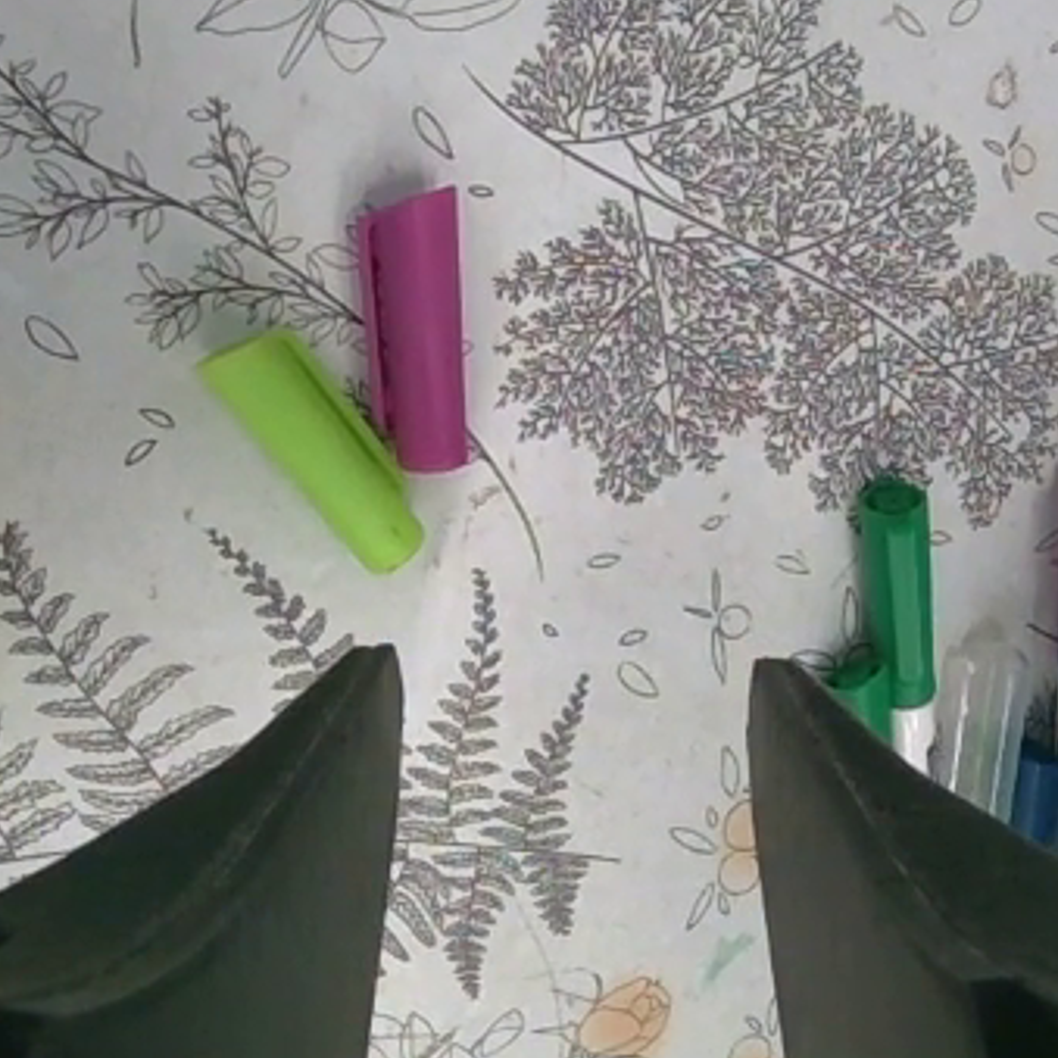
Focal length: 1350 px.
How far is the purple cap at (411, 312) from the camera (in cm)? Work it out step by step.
Physical size ≈ 3.9 cm
Edges: (407, 202), (419, 470)
Size in the image = √((419 − 407)² + (470 − 202)²) = 268 px
Depth = focal length × physical size ÷ size in the image = 1350 × 3.9 ÷ 268 = 19.6 cm
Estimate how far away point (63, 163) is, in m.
0.180
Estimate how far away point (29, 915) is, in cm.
7.7
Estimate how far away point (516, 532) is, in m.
0.220
